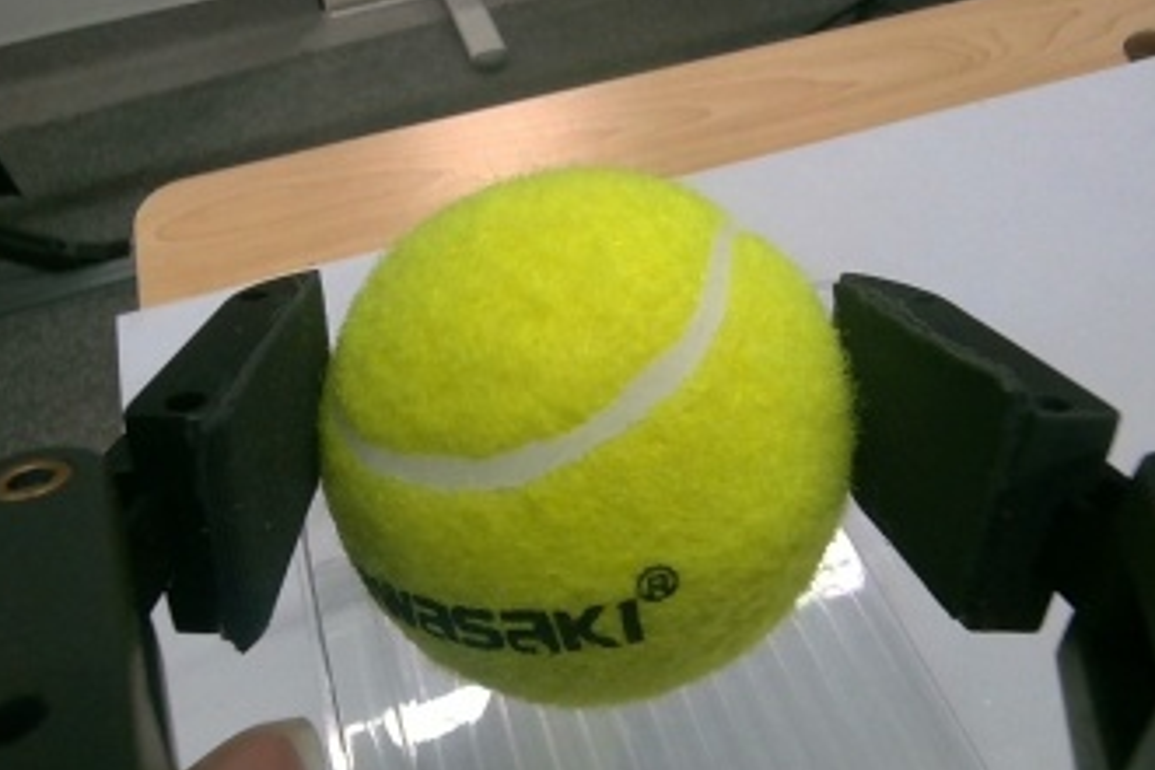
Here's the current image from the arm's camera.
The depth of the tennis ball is 6 cm.
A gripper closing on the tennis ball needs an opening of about 5 cm.
